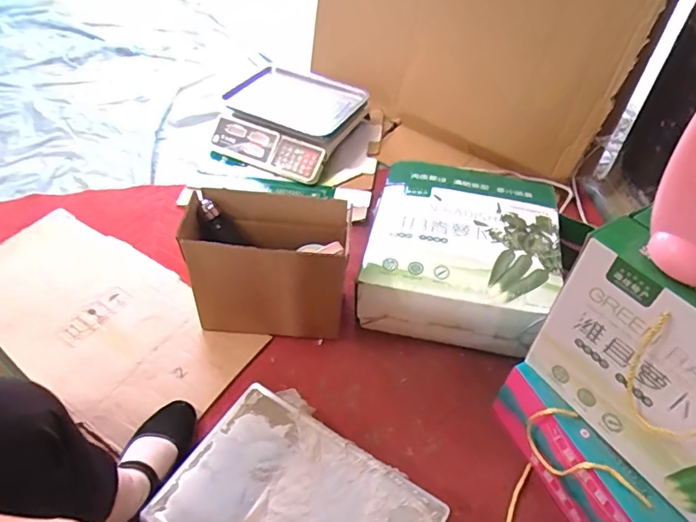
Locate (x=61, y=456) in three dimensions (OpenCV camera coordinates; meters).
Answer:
(-0.235, 0.160, 0.403)

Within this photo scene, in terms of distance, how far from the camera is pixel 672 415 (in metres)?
0.575

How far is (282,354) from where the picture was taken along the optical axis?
0.912 meters

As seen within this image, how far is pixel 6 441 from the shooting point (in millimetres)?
384

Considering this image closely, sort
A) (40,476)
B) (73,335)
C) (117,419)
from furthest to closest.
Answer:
(73,335) > (117,419) > (40,476)

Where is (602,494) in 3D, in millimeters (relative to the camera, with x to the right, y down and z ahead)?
(337, 310, 652)

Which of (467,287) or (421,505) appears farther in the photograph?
(467,287)

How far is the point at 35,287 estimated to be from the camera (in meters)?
1.029

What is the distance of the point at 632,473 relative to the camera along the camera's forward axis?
2.122 ft

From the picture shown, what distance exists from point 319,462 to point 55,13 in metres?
2.090

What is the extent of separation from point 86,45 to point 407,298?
5.894 ft

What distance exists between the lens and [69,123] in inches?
59.09

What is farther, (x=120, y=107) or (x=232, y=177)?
(x=120, y=107)

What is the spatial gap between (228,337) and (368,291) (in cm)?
28.9

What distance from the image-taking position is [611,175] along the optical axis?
4.157 ft

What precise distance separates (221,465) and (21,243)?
75.6 centimetres

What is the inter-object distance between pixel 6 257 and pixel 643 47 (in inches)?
54.37

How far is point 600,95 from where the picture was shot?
1038 mm

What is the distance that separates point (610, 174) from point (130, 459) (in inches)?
49.17

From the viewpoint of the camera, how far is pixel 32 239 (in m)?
1.095

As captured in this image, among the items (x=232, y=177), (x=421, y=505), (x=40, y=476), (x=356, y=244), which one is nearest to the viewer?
(x=40, y=476)

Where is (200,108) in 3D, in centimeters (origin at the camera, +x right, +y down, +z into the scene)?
(-44.9, -46.3, 149.4)

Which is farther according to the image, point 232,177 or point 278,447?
point 232,177
